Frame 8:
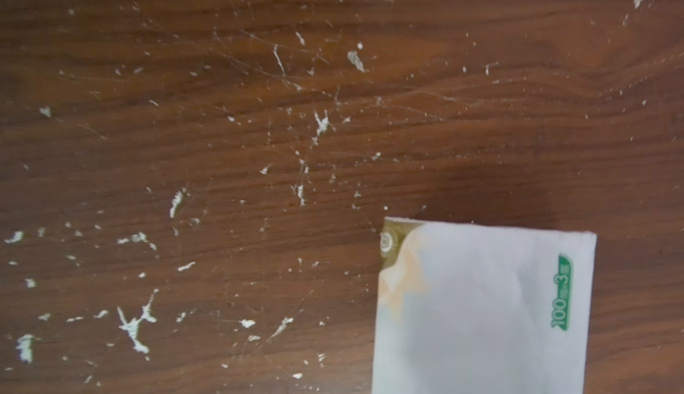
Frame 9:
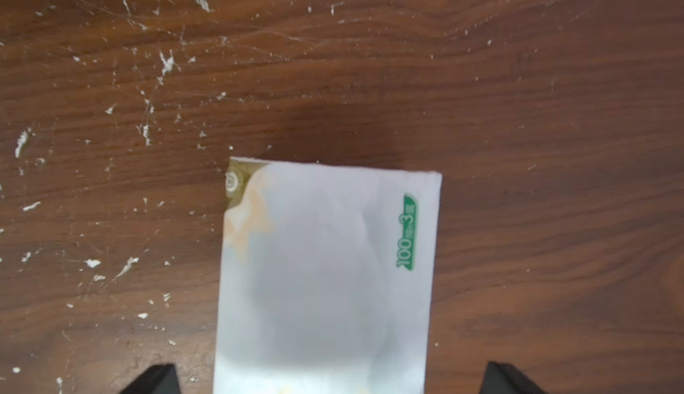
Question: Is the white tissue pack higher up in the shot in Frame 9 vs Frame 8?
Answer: Yes.

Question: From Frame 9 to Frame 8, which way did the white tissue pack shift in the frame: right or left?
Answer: Right.

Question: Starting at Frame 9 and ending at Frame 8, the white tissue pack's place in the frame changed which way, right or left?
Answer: Right.

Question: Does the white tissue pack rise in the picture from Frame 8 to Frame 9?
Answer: Yes.

